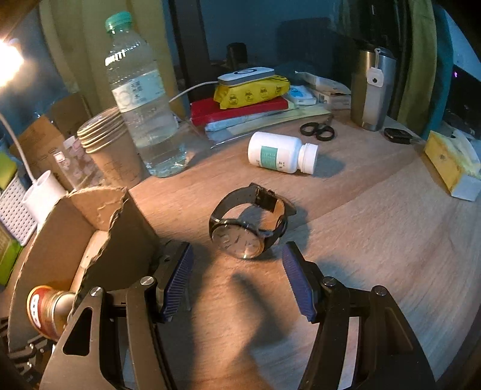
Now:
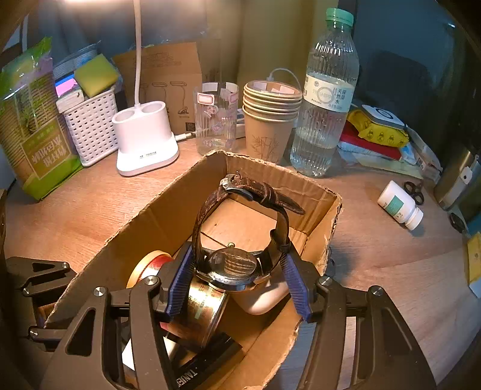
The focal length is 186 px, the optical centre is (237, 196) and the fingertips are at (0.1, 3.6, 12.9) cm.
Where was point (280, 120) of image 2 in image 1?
[107, 142]
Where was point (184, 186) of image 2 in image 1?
[48, 234]
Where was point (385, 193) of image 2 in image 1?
[250, 149]
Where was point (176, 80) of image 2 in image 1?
[50, 148]
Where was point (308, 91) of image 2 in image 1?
[118, 103]
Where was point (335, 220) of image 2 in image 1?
[115, 216]
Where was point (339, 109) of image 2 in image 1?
[144, 101]
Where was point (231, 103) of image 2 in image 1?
[76, 150]
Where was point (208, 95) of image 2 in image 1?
[59, 152]
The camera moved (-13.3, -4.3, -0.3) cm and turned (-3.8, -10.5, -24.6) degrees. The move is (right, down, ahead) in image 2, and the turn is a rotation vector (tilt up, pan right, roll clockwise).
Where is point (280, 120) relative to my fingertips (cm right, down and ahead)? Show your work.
Match in image 1: (107, 142)
Lens distortion: too large to triangulate
Depth ≈ 19.9 cm
Right of the camera ≈ 5.0 cm
Down from the camera ≈ -8.8 cm
Offset = (right, down, depth) − fingertips = (5.0, -8.8, 19.9) − (0.1, 3.6, 12.9) = (4.9, -12.4, 7.0) cm
Is that point where the fingertips would close? no
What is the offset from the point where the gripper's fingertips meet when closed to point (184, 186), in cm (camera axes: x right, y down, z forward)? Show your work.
Match in image 1: (48, 234)
Lens distortion: too large to triangulate
Depth ≈ 15.4 cm
Right of the camera ≈ -4.6 cm
Down from the camera ≈ -0.8 cm
Offset = (right, down, depth) − fingertips = (-4.6, -0.8, 15.4) − (0.1, 3.6, 12.9) = (-4.7, -4.4, 2.5) cm
Is that point where the fingertips would close? no
